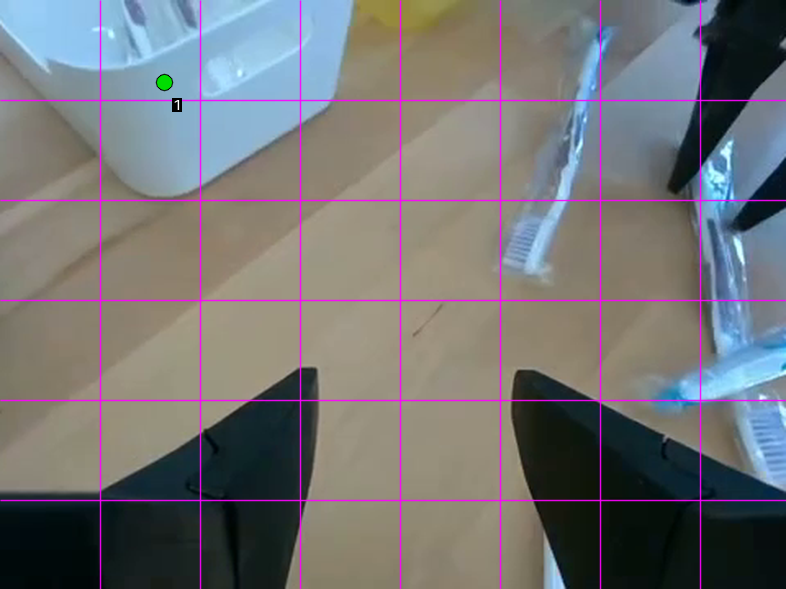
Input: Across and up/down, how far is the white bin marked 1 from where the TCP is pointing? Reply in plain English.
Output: Go 81mm left and 64mm up.
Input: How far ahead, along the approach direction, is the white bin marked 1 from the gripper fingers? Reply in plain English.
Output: I'd say 105mm.
